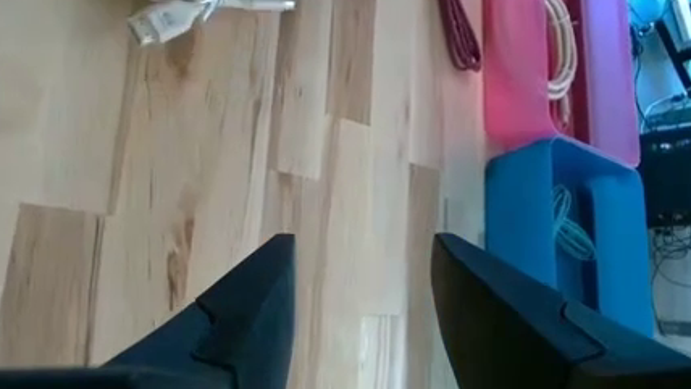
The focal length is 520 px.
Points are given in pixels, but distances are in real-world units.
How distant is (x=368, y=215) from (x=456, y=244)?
0.287 metres

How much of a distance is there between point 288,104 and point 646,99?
10.874 ft

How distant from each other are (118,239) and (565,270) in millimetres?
452

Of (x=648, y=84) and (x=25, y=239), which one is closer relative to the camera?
(x=25, y=239)

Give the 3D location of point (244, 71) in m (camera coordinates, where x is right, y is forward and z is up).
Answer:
(-0.065, 0.327, 0.078)

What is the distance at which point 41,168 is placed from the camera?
0.802 feet

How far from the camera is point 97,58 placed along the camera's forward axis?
0.874 feet

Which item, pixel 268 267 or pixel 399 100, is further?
pixel 399 100

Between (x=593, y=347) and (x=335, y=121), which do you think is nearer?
(x=593, y=347)

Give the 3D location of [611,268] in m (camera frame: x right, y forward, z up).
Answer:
(0.275, 0.559, -0.076)

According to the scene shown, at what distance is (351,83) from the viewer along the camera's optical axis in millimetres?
389

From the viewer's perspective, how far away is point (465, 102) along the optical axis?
0.483m

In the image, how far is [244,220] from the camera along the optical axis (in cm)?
31.7

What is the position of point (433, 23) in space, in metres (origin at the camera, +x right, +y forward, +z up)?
(0.078, 0.464, 0.153)

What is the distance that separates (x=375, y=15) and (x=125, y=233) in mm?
260

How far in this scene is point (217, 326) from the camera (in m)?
0.067

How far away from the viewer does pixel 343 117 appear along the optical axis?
0.380 m

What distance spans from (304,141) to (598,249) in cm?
37.7

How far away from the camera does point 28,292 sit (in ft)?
0.775

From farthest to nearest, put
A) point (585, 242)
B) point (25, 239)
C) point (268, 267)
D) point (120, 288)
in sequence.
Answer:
1. point (585, 242)
2. point (120, 288)
3. point (25, 239)
4. point (268, 267)

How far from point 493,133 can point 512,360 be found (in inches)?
17.45

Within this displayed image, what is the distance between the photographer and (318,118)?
0.364 meters

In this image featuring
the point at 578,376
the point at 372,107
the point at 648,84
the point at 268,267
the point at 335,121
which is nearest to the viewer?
the point at 578,376
